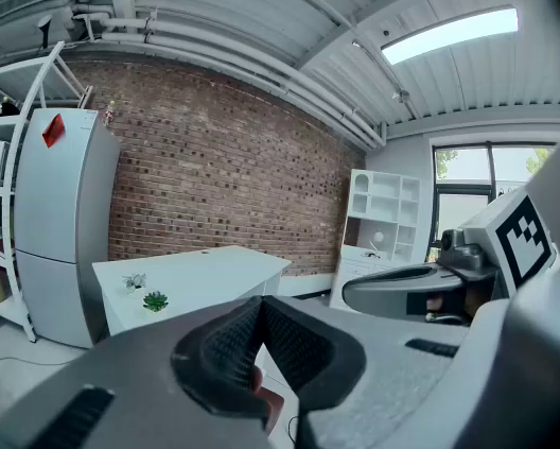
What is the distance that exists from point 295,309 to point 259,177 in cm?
168.5

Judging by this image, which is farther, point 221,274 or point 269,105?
point 269,105

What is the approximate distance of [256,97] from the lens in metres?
1.52

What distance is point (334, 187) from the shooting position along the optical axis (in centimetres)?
238.1

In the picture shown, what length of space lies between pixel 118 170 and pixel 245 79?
1607 millimetres

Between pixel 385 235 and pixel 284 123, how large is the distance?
89.08 inches

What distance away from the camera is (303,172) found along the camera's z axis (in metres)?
2.00

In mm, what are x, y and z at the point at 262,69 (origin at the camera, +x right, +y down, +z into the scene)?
(-133, -1589, 1239)

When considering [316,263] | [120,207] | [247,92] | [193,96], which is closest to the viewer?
[120,207]

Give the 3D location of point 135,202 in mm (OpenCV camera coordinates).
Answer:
(-1223, -183, 1038)

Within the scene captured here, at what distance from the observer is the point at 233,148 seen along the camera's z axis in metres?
1.47

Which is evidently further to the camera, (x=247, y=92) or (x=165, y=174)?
(x=247, y=92)

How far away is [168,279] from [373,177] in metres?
2.58

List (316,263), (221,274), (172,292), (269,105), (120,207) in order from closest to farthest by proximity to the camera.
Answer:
(172,292)
(221,274)
(120,207)
(269,105)
(316,263)

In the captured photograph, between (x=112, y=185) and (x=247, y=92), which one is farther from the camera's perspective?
(x=247, y=92)

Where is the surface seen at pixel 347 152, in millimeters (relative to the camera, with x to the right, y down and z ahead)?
(1166, -1210, 2523)

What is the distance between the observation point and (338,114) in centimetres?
184.9

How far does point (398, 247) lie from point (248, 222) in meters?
2.21

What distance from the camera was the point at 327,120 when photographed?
81.03 inches

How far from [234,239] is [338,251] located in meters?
1.78

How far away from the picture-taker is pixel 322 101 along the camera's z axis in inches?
66.34

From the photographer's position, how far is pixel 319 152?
2143 millimetres

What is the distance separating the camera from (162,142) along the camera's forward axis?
1.10 meters
